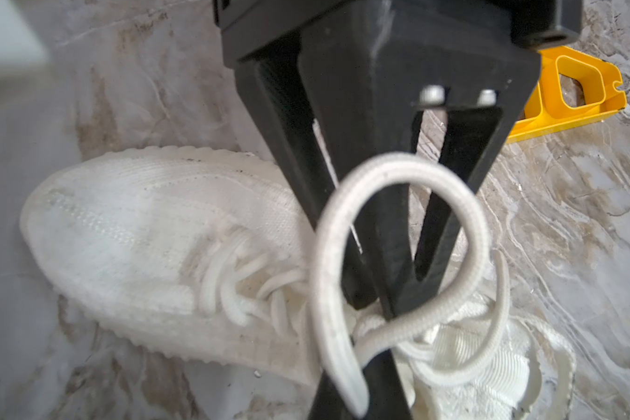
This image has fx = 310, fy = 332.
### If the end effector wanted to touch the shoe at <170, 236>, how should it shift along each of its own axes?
left 0.080 m; up 0.005 m; forward 0.046 m

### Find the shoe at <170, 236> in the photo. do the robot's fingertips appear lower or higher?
lower

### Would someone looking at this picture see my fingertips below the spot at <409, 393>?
no

